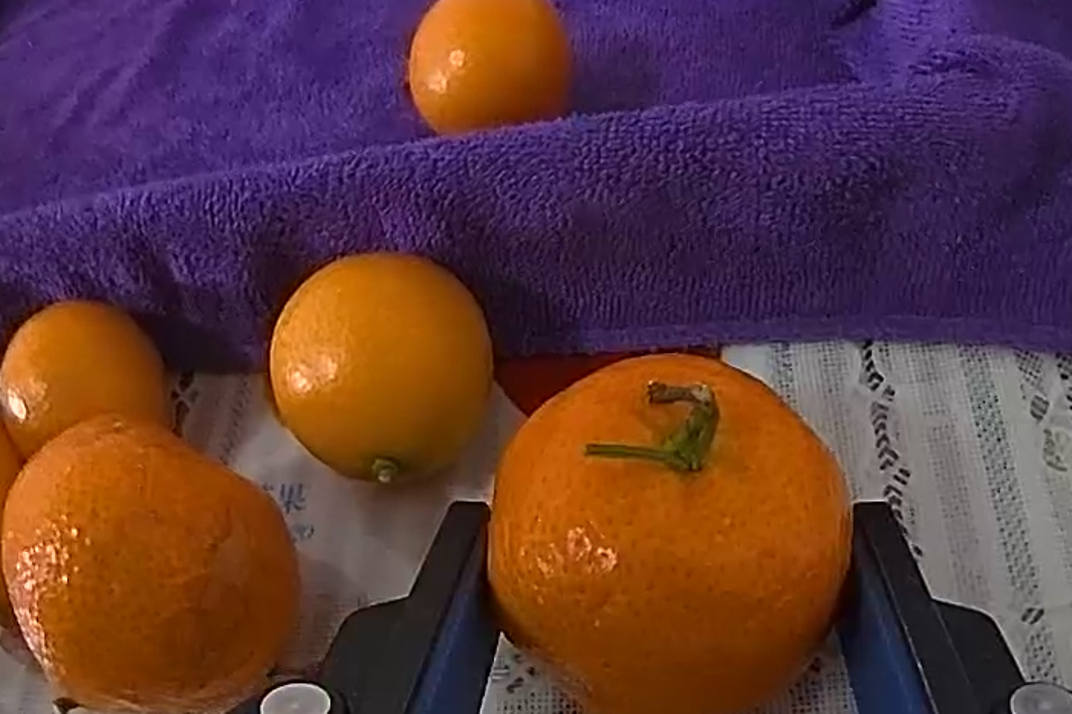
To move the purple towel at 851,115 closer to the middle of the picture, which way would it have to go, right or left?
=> Left.
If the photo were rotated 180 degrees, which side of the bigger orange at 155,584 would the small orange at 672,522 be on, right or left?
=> Left.
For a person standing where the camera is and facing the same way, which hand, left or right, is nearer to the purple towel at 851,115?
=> Right.
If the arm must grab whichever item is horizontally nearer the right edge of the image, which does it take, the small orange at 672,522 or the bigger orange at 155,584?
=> The small orange.
